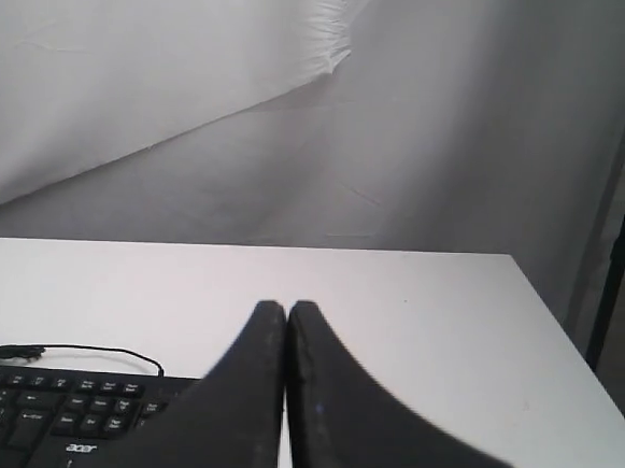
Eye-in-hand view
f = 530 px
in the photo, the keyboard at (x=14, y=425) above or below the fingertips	below
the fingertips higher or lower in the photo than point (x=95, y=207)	lower
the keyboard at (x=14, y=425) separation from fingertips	39 cm
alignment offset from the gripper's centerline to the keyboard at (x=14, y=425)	21 cm to the left, then 22 cm down
